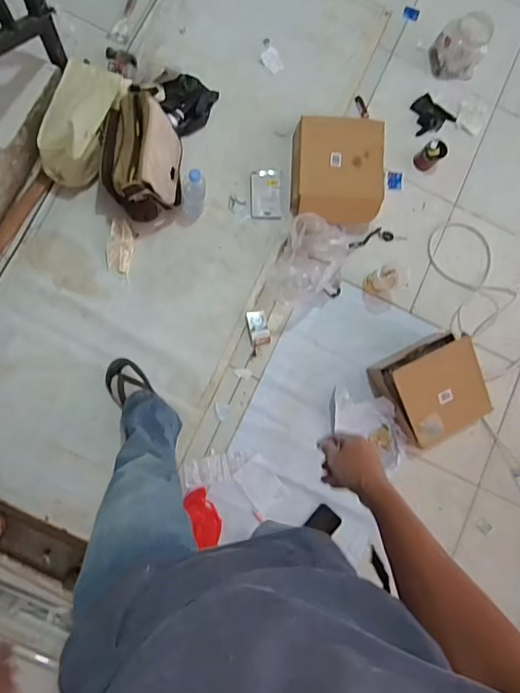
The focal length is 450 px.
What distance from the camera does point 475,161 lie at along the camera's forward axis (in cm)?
155.0

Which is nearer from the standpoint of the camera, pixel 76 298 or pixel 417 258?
pixel 76 298

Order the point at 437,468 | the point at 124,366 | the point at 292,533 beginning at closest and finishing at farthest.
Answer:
the point at 292,533 < the point at 124,366 < the point at 437,468

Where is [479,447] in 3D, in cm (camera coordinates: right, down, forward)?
(66.9, 30.1, 148.7)

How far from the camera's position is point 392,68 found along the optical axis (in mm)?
1475

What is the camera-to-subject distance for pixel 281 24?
4.706ft

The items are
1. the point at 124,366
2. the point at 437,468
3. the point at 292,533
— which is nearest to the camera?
the point at 292,533

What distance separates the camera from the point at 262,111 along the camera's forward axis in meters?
1.40

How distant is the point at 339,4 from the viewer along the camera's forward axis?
1477mm

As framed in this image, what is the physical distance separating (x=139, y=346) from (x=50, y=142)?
61.4 cm

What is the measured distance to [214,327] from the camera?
1.34 m

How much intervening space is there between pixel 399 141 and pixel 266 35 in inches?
22.29

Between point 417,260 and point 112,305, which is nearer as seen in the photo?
point 112,305

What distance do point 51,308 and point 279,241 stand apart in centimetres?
72.5

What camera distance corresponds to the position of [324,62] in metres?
1.46

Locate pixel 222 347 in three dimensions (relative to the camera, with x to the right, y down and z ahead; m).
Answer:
(-0.119, -0.001, 1.348)

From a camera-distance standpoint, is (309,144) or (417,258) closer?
(309,144)

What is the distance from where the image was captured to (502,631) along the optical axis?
16.18 inches

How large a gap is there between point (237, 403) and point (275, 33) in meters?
1.23

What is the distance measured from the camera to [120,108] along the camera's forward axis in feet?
3.73

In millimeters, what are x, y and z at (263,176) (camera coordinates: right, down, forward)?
(6, -548, 1396)

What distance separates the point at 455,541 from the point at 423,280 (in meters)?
0.81

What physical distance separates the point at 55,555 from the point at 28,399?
43.2cm
